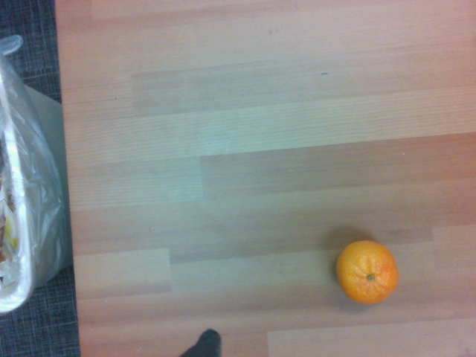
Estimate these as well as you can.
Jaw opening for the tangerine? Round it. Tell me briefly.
I'd estimate 2 inches.
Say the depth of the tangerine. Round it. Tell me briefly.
About 15 inches from the camera.
